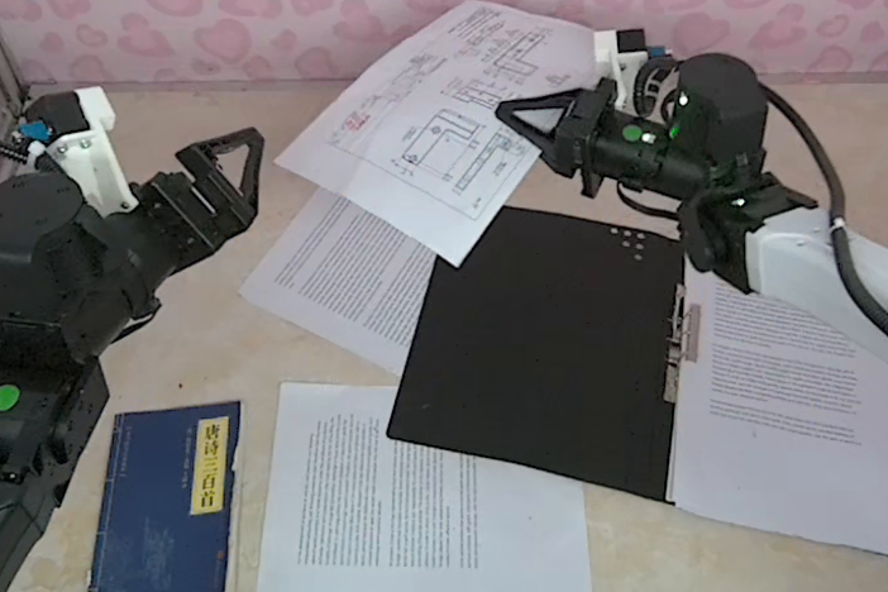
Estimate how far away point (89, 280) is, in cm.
55.1
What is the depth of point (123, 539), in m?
0.860
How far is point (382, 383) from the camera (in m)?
0.972
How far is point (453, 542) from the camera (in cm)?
86.4
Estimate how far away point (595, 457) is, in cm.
91.3
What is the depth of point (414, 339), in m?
0.997
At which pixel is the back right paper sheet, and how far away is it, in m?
(873, 524), 0.868 m
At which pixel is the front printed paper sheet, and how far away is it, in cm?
(356, 514), 87.8 cm
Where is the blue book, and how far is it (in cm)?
(162, 528), 86.3 cm
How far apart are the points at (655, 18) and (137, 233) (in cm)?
78.7
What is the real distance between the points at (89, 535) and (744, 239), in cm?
63.6
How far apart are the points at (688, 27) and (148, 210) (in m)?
0.814
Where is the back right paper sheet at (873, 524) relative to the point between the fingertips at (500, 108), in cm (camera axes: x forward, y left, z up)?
2.2, -34.4, -38.1
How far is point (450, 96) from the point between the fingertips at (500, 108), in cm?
5.3
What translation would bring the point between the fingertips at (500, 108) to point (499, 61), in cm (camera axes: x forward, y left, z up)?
5.8, -0.4, 4.8
